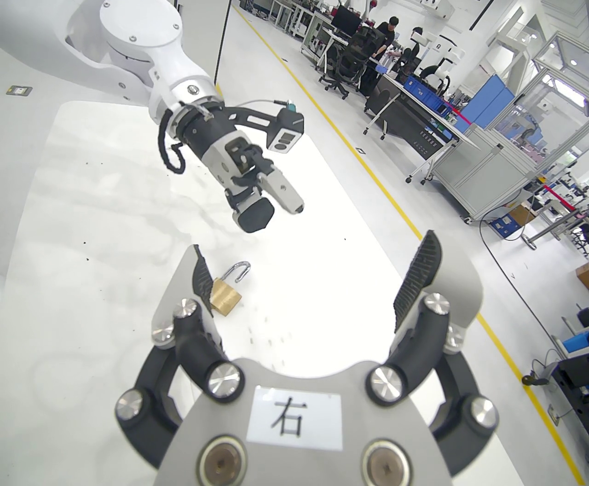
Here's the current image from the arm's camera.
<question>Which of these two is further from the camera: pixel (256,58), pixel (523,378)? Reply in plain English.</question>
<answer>Ranking pixel (256,58) and pixel (523,378) by depth, the farther comes out as pixel (256,58).</answer>
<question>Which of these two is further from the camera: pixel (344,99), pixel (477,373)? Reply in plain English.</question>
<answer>Ranking pixel (344,99) and pixel (477,373) by depth, the farther comes out as pixel (344,99).</answer>
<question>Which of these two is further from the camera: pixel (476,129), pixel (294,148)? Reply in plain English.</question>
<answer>Ranking pixel (476,129) and pixel (294,148) by depth, the farther comes out as pixel (476,129).</answer>
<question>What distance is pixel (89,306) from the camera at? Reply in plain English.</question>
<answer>The camera is separated from pixel (89,306) by 0.24 m.</answer>
